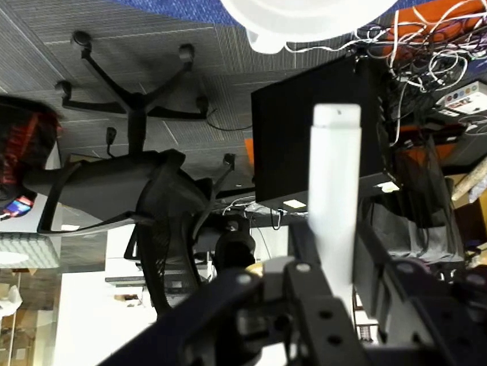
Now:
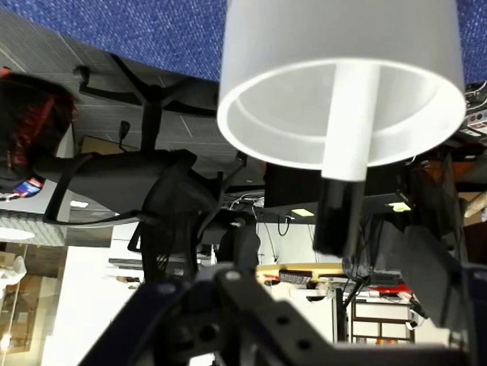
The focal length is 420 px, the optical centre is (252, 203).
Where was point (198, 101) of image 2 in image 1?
[181, 106]
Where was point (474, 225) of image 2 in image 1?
[463, 207]
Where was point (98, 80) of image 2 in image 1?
[80, 94]
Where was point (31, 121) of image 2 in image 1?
[17, 140]
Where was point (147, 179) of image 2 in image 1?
[138, 182]
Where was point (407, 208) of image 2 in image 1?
[396, 188]
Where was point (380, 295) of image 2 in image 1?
hidden
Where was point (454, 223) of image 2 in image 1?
[442, 200]
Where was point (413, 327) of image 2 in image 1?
hidden
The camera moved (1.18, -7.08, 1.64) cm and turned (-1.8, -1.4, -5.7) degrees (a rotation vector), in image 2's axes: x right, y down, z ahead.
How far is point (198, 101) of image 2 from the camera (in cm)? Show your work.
Match in image 1: (181, 106)
Lens distortion: small
With the camera's turn undone = (181, 106) rotated by (1.8, 1.4, 5.7) degrees = (202, 86)
Shift in y = 86 − 101 = -15 px
Pixels from centre = 86 − 203 = -117 px
Depth = (focal length × move down − pixels from centre × move ahead) ÷ shift = (420 × (-7.08) − (-117) × 1.64) ÷ (-15) = (-2973.6 − (-191.88)) ÷ (-15) = -2781.72 ÷ (-15) = 185.4 cm
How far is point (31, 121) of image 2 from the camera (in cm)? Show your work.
Match in image 1: (17, 140)
Lens distortion: small
With the camera's turn undone = (17, 140) rotated by (1.8, 1.4, 5.7) degrees = (37, 105)
Shift in y = 105 − 121 = -16 px
Pixels from centre = 105 − 203 = -98 px
Depth = (focal length × move down − pixels from centre × move ahead) ÷ shift = (420 × (-7.08) − (-98) × 1.64) ÷ (-16) = (-2973.6 − (-160.72)) ÷ (-16) = -2812.88 ÷ (-16) = 175.8 cm
